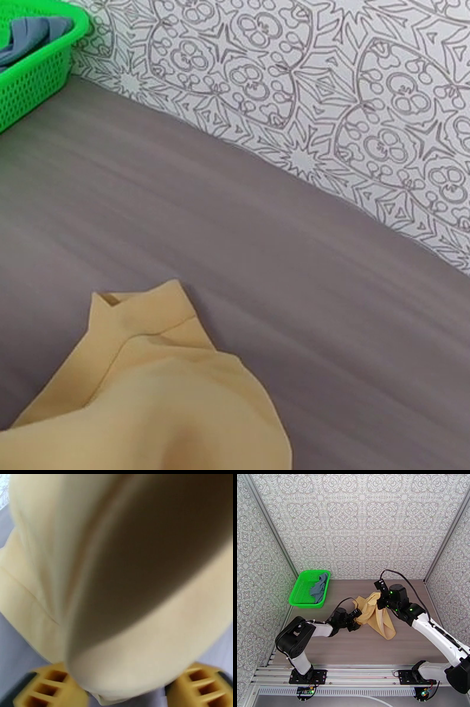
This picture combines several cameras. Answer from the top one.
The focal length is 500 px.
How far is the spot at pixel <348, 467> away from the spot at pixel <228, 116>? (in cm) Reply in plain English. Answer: Somewhere around 40.0 cm.
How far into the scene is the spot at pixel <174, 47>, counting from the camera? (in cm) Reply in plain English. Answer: 54.3 cm, roughly.
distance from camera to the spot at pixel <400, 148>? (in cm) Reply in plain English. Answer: Depth: 49.1 cm.
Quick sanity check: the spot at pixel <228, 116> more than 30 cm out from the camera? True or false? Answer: True
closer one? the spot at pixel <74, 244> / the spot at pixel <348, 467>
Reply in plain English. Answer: The nearer one is the spot at pixel <348, 467>.
